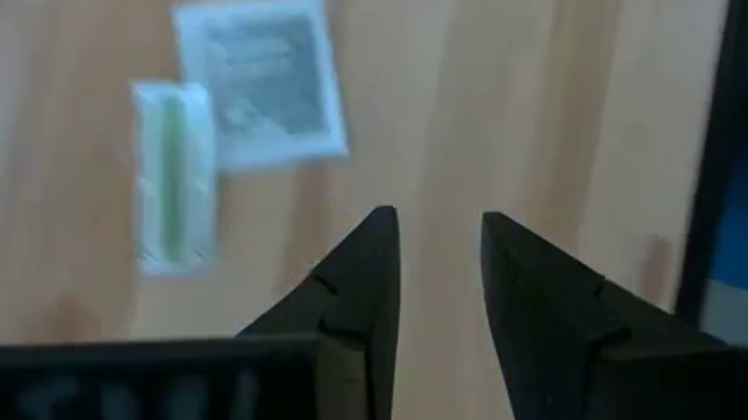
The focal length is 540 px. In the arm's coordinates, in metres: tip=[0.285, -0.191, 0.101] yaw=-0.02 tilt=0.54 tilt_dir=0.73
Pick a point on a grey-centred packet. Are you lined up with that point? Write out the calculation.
Grey-centred packet: at (264, 82)
Where the gripper would land: (325, 195)
Offset right in the image: about -0.022 m
Offset up in the image: about 0.040 m
Image right, in the arm's axes = (cos(yaw), sin(yaw)) = (cos(-0.02), sin(-0.02)) = (1.000, -0.020)
Image up, in the arm's axes = (-sin(yaw), cos(yaw)) = (0.020, 1.000)
Move = offset right * image right + offset up * image up = -0.022 * (1.000, -0.020) + 0.040 * (0.020, 1.000) = (-0.021, 0.040) m
New position = tip + move = (0.285, -0.191) + (-0.021, 0.040) = (0.264, -0.151) m
Length of the move = sqrt((-0.021)^2 + 0.040^2) = 0.045 m
Lined up (within 0.02 m)? 0.045 >= 0.02, so no
